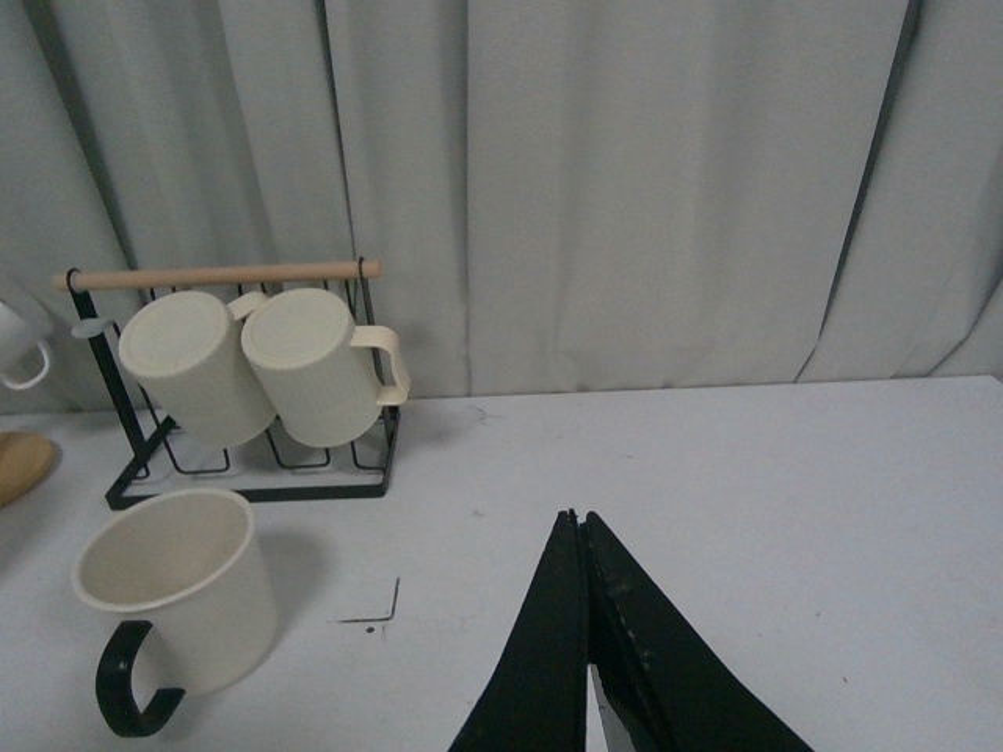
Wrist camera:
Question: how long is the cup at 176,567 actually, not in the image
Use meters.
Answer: 0.117 m

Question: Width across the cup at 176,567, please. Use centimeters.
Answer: 8.2 cm

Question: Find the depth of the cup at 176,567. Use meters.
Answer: 0.398 m

